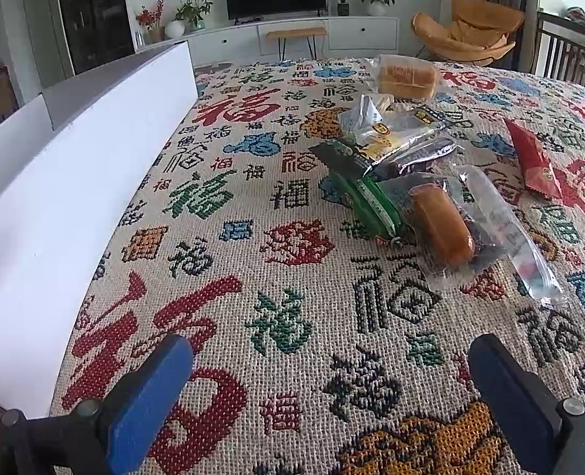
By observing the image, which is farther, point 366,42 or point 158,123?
point 366,42

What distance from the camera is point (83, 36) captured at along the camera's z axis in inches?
89.75

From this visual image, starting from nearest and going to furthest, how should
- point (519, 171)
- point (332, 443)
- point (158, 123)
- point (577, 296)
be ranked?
point (332, 443)
point (577, 296)
point (519, 171)
point (158, 123)

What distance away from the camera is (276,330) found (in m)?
0.17

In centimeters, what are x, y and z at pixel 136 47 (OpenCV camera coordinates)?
(-149.6, -173.8, 242.4)

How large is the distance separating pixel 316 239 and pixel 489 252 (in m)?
0.11

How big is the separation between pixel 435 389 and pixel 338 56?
9.354 ft

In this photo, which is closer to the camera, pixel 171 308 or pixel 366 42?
pixel 171 308

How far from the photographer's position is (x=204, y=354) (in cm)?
16.4

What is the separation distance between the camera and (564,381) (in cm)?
11.5

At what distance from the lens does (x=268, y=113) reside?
39.1 cm

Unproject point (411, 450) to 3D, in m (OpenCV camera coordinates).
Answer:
(0.049, 0.094, 0.115)

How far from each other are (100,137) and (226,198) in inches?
4.74

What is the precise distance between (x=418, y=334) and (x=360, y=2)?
2.99m

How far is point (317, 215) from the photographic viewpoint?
0.24 meters

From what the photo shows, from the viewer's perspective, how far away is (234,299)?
0.621 ft

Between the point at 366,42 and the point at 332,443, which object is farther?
the point at 366,42

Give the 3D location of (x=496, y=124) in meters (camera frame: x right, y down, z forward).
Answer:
(0.244, -0.140, 0.326)

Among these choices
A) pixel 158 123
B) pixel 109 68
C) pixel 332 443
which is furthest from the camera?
pixel 109 68

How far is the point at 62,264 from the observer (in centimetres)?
17.9

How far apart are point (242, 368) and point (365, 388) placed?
2.44 inches

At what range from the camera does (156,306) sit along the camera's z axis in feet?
0.62
